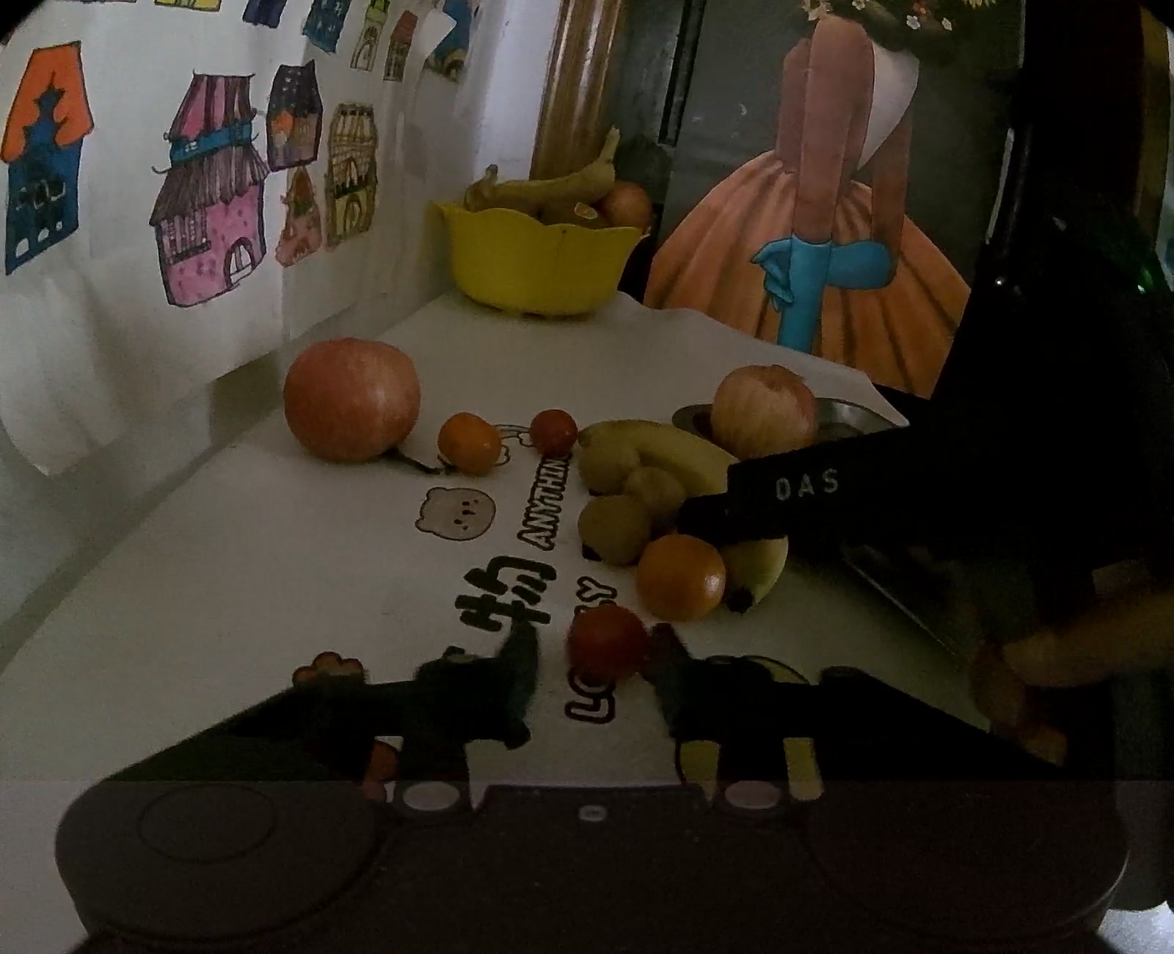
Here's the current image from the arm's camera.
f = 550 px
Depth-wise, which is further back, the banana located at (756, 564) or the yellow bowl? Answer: yellow bowl
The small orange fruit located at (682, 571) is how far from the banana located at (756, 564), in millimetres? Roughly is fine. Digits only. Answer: 31
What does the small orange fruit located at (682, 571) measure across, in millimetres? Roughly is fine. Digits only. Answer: 32
